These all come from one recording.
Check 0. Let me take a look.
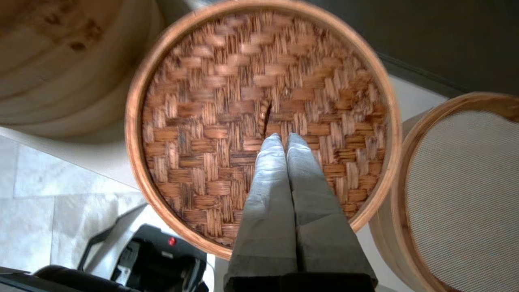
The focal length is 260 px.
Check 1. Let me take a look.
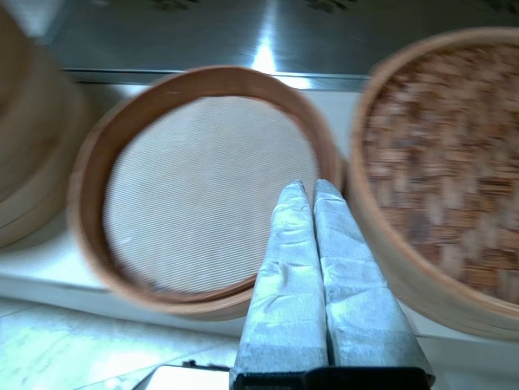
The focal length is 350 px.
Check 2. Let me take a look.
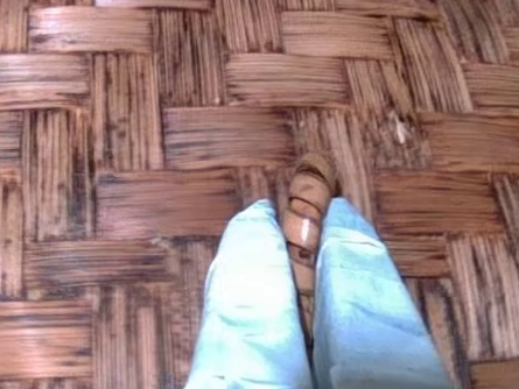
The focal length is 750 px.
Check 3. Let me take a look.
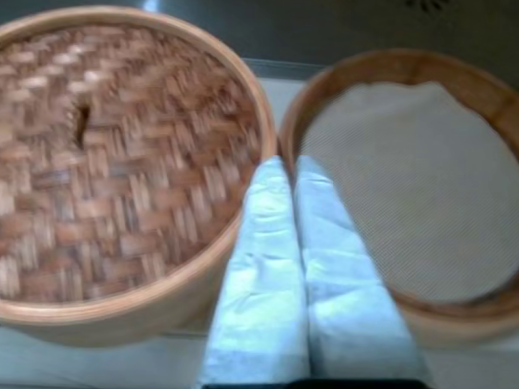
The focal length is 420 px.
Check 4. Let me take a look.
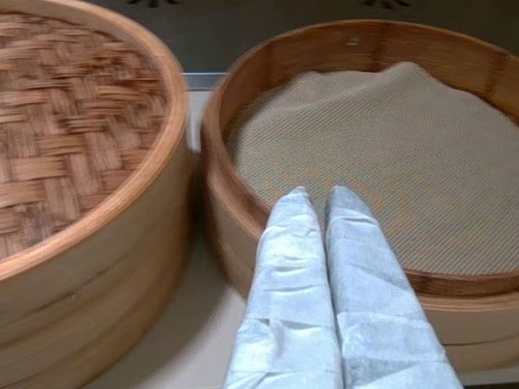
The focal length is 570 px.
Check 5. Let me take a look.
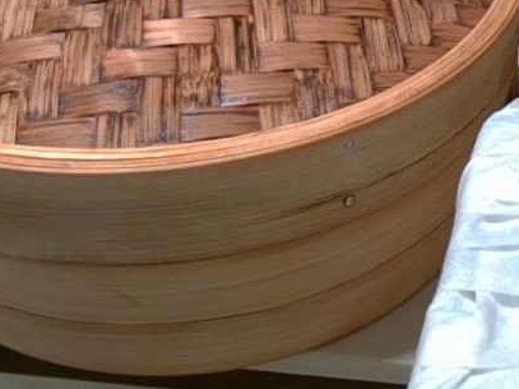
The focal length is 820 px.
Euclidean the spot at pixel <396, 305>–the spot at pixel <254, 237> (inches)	3.4
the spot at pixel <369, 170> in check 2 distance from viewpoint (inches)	6.1
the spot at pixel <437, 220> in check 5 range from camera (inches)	12.3
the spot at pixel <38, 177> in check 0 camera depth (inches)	57.0
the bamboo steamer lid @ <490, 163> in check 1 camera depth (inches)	10.4
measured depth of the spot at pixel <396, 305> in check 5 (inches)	13.0
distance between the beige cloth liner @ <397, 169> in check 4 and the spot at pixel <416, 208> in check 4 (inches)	1.4
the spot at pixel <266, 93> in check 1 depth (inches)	16.5
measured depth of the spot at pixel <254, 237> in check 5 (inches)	10.7
